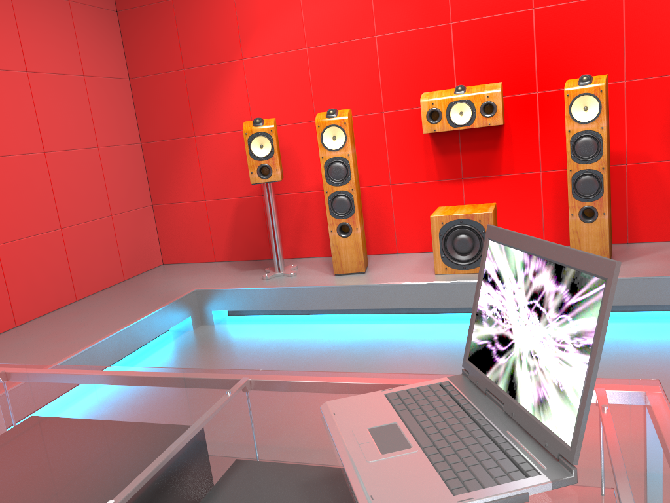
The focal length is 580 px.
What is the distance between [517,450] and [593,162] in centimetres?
275

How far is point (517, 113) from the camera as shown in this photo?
3720 mm

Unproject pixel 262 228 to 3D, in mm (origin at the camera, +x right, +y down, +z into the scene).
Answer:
(-563, -174, 4481)

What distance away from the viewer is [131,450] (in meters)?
0.96

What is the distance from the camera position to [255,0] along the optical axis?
4083mm

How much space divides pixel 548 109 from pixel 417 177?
36.9 inches

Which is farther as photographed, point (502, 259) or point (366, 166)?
point (366, 166)

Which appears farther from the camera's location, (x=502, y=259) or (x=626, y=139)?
(x=626, y=139)

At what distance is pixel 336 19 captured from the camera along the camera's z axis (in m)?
3.94

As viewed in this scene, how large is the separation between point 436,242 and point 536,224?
0.83 meters

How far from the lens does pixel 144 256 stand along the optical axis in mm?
4620

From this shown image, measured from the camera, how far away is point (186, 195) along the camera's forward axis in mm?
4626

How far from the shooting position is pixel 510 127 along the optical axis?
3751mm

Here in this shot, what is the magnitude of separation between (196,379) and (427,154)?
9.95 feet

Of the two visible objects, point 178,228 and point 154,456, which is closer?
point 154,456

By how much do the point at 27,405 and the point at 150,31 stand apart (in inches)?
151

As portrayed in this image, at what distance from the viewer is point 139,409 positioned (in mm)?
1115

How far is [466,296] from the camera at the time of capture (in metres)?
3.29

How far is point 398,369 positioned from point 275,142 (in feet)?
5.60

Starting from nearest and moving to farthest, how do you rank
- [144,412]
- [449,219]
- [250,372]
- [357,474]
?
1. [357,474]
2. [144,412]
3. [250,372]
4. [449,219]

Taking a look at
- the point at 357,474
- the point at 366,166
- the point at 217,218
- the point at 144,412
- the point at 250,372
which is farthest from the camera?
the point at 217,218

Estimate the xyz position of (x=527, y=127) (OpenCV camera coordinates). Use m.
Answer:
(1.23, -0.79, 3.72)

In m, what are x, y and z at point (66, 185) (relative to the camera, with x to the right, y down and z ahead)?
(-1.80, -0.45, 3.89)
